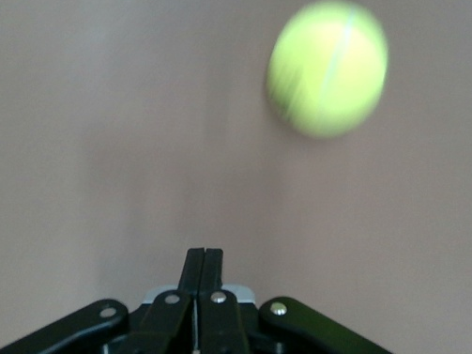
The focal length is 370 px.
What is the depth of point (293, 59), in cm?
22.9
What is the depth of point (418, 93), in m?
0.275
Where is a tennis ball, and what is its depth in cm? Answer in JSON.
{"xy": [326, 71], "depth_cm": 22.1}
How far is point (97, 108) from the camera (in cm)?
23.2
